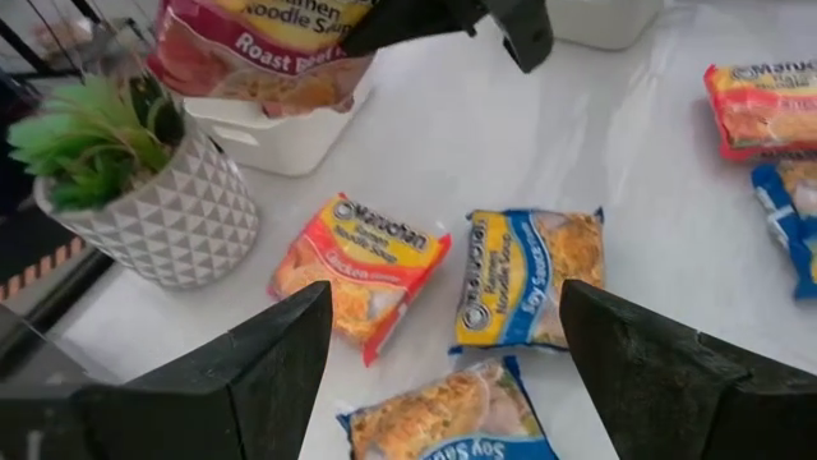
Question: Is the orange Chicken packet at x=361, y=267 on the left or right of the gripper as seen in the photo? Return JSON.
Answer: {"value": "left"}

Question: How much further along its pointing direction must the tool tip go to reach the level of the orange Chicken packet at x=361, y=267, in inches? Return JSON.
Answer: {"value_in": 8.5}

